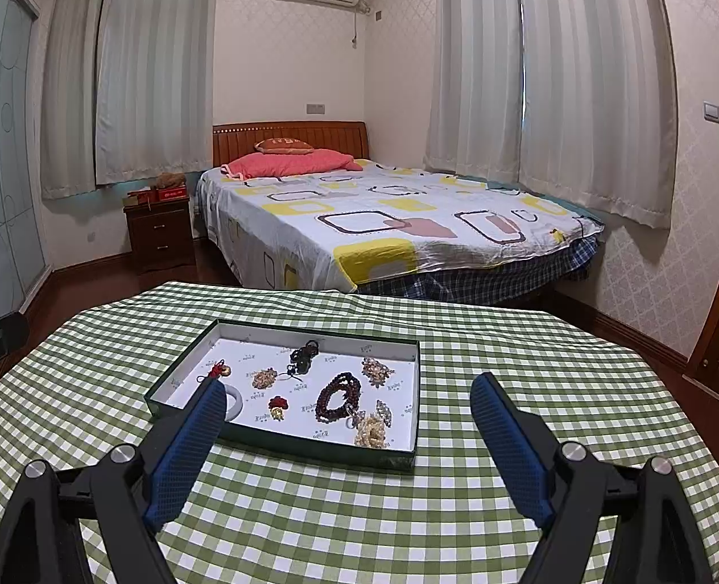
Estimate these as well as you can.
Check which of the point at (563,252) and the point at (587,428) is farther from the camera.
the point at (563,252)
Estimate depth: the point at (420,18).
205.0 cm
For the log: distance between the dark green shallow box at (301,448) and the point at (431,90)?
256.5 cm
Estimate how far from the lens the dark green shallow box at (301,448) is.
34.4 cm
If I'm looking through this camera, how far away is the point at (354,398)?
43.0 cm
The point at (370,326) and the point at (55,280): how much farther off is the second one?
133.7 cm
